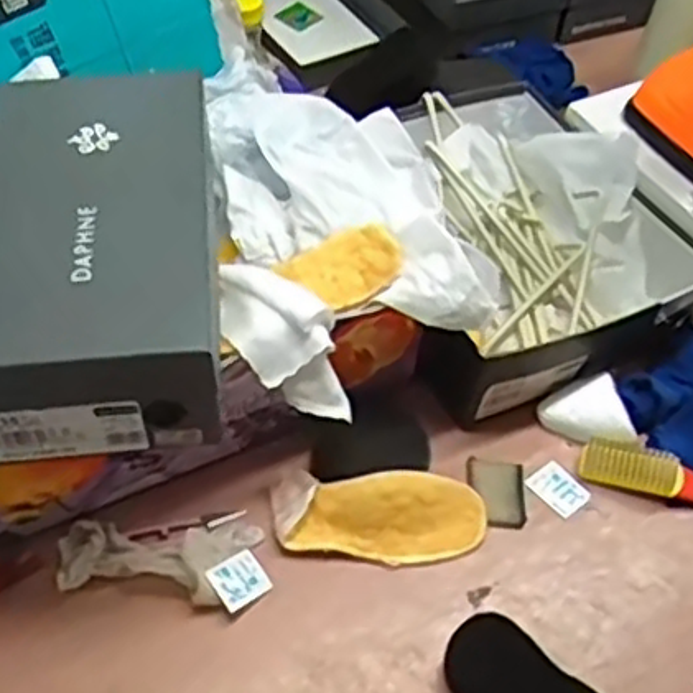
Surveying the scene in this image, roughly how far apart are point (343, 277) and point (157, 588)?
273 millimetres

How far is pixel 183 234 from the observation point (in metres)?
0.612

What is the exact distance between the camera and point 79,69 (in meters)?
0.818

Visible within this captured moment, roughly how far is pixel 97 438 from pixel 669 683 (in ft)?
1.456

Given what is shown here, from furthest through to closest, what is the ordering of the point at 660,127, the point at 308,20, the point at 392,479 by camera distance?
the point at 308,20, the point at 660,127, the point at 392,479

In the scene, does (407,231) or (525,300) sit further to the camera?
(525,300)

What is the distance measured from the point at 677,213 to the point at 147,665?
593mm

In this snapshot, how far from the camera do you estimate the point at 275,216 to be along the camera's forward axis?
0.762 meters

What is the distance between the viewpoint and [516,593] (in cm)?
73.8

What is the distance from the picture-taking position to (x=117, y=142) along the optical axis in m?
0.679

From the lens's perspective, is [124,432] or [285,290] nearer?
[124,432]

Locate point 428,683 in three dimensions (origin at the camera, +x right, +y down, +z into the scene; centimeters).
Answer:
(5.9, 24.2, 68.5)

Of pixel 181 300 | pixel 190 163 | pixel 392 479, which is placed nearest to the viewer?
pixel 181 300

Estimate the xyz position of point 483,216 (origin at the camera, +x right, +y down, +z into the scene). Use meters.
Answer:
(0.129, -0.123, 0.916)

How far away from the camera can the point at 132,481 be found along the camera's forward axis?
73.9 centimetres

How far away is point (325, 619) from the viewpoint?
2.334 ft

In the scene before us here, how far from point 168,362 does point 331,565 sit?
0.835ft

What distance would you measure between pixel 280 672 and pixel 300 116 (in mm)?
431

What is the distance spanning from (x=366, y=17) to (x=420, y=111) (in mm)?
299

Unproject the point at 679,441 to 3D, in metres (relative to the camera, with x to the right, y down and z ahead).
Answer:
(0.278, 0.080, 0.814)

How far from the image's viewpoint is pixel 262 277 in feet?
2.297

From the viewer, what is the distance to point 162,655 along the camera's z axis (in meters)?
0.678

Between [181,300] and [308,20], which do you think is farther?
[308,20]
